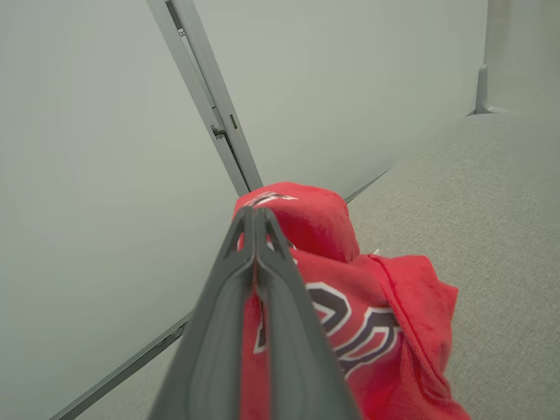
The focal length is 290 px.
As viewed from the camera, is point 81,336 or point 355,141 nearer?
point 81,336

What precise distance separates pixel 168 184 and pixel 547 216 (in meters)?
0.639

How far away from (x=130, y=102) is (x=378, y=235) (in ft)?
1.628

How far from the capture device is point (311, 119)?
780mm

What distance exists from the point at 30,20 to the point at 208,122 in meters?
0.346

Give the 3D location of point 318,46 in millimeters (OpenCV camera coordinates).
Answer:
(96, -404, 703)

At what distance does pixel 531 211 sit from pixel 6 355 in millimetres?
979

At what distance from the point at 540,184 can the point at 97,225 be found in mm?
778

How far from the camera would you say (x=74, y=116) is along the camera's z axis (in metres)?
0.455

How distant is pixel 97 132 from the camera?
487 mm

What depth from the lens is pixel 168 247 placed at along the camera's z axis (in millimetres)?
667

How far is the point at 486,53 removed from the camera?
1105 millimetres

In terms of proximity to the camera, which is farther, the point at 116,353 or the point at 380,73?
the point at 380,73

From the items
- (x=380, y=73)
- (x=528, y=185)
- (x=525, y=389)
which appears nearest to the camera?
(x=525, y=389)

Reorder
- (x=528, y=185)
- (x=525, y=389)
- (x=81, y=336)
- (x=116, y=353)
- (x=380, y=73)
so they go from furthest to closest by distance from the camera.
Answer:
(x=380, y=73)
(x=116, y=353)
(x=81, y=336)
(x=528, y=185)
(x=525, y=389)

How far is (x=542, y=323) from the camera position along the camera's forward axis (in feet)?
0.999

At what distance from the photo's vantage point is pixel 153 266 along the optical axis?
661mm

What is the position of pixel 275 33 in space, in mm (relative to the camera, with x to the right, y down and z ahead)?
(-10, -395, 623)

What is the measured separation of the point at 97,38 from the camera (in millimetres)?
434

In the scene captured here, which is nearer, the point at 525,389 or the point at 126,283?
the point at 525,389

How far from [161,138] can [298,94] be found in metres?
0.364

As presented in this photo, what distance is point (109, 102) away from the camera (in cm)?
48.0

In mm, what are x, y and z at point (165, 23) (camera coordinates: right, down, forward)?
(-210, -348, 492)
